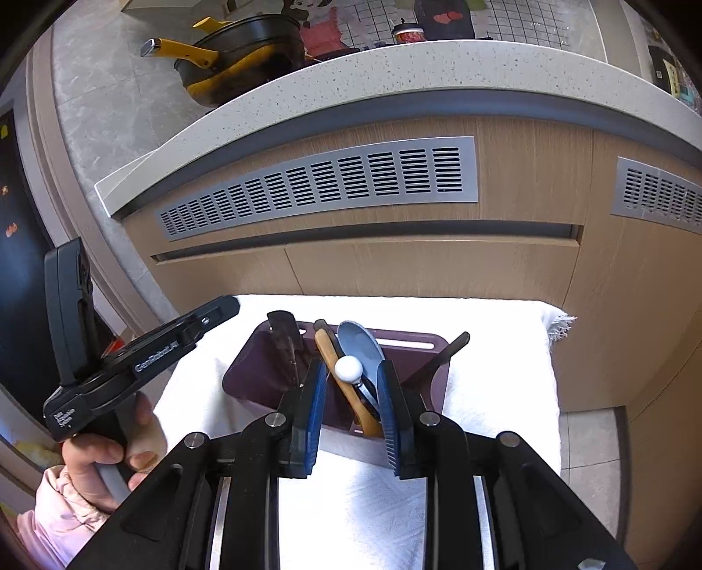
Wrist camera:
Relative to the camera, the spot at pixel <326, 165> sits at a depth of 12.0 inches.
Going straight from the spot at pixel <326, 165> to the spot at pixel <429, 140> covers 5.1 inches.
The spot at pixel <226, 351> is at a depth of 15.9 inches.
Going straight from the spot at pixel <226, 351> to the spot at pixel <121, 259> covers 18.3 inches.
